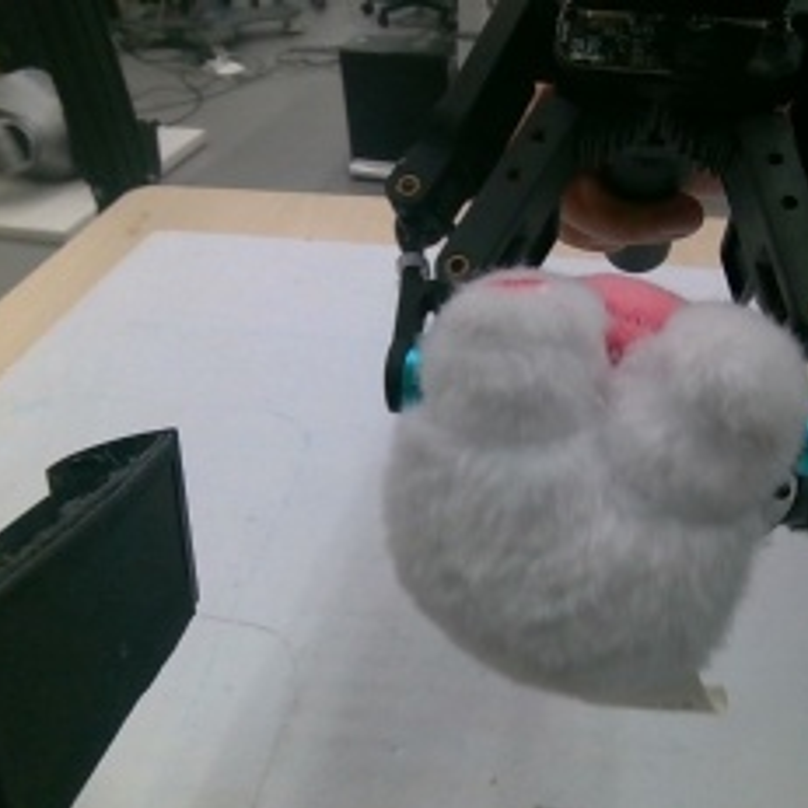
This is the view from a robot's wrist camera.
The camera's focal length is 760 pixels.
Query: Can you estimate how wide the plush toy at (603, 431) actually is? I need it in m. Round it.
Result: Around 0.05 metres, I'd say.
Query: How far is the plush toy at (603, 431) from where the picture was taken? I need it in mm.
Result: I'd say 87 millimetres.
